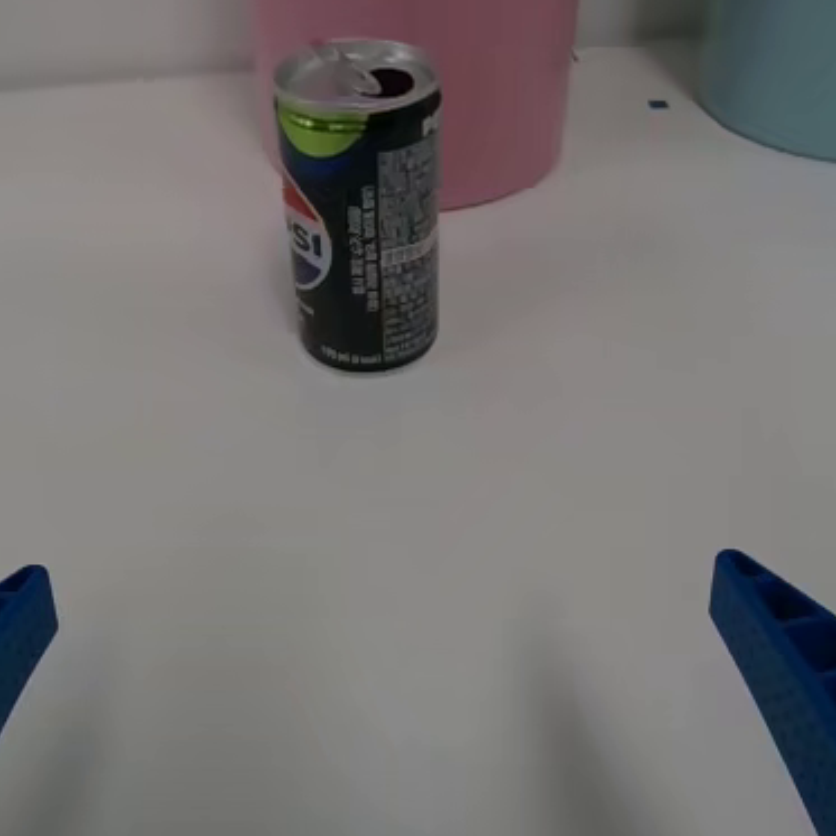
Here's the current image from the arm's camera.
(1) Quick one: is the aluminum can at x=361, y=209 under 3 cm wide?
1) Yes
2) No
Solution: 2)
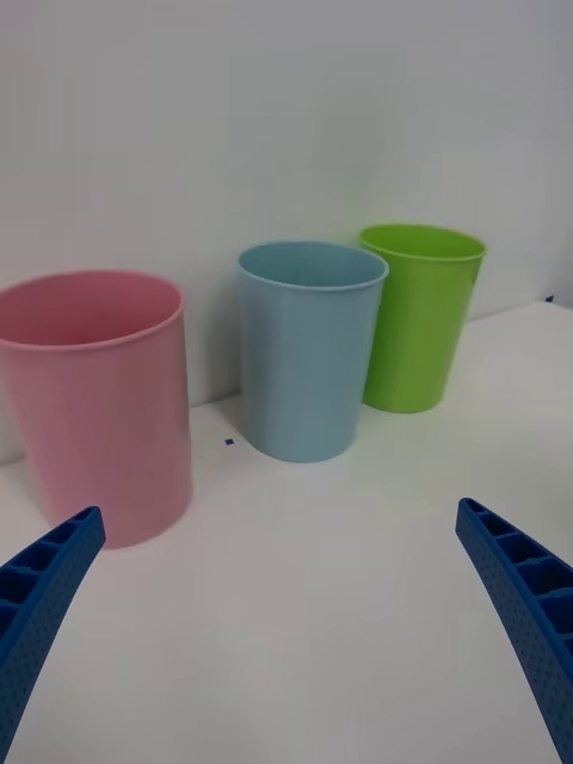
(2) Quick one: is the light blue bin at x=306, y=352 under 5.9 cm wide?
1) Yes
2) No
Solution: 2)
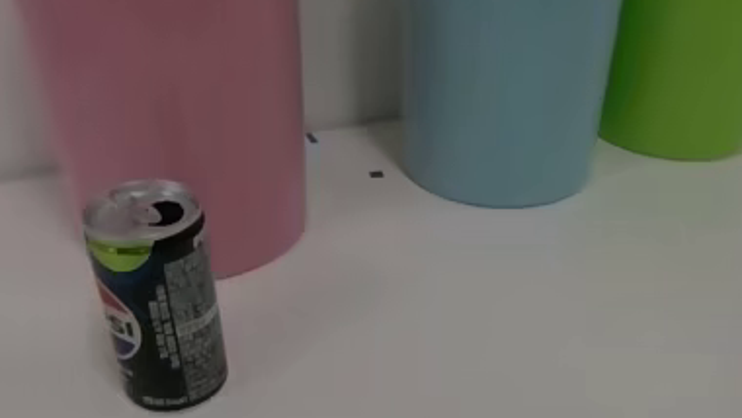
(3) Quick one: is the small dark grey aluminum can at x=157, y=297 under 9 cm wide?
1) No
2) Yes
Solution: 2)
